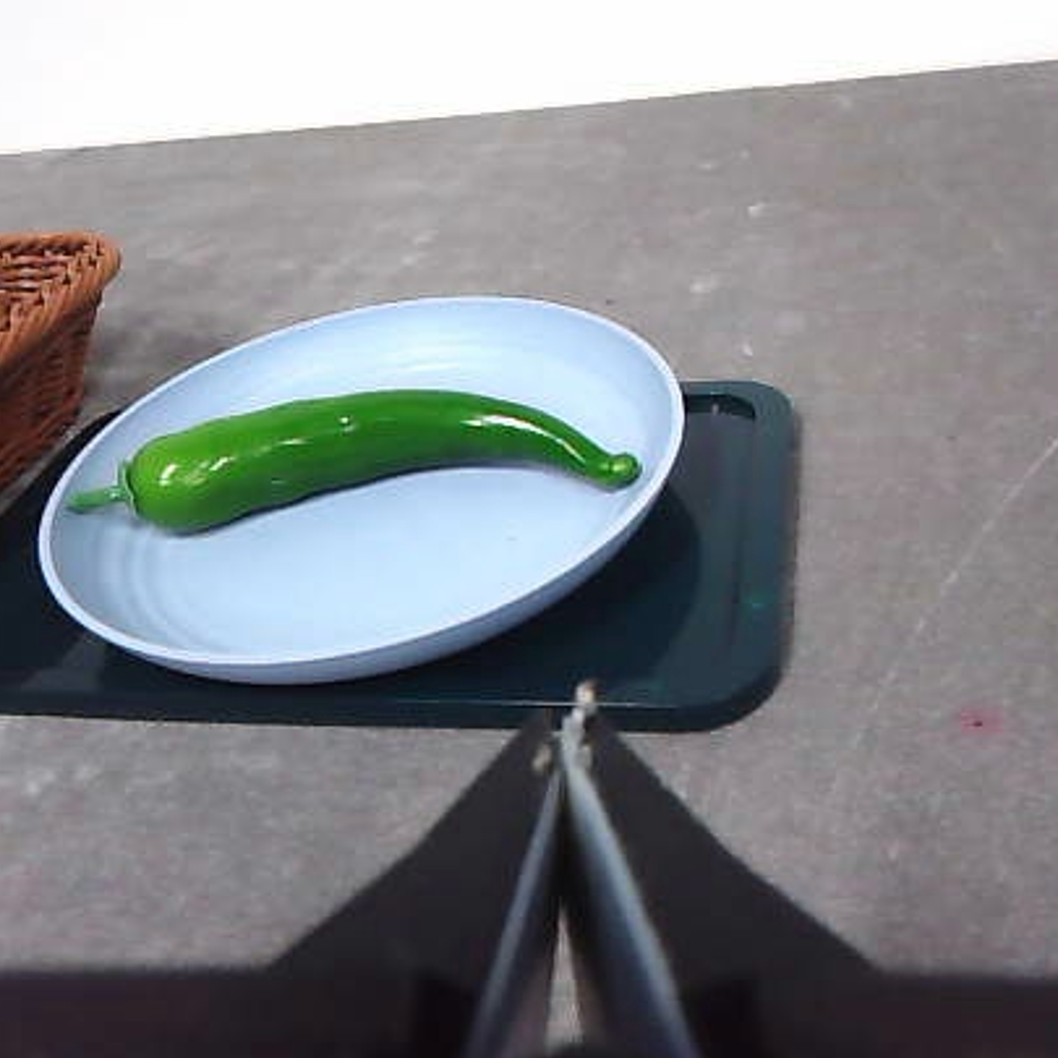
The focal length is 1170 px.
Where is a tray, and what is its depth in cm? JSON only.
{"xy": [680, 625], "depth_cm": 31.7}
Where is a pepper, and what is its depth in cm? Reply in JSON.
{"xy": [225, 468], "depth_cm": 36.5}
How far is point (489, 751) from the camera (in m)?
0.293
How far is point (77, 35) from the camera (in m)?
0.748
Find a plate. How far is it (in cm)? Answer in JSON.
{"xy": [395, 573], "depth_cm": 34.9}
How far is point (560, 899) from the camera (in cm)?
11.8
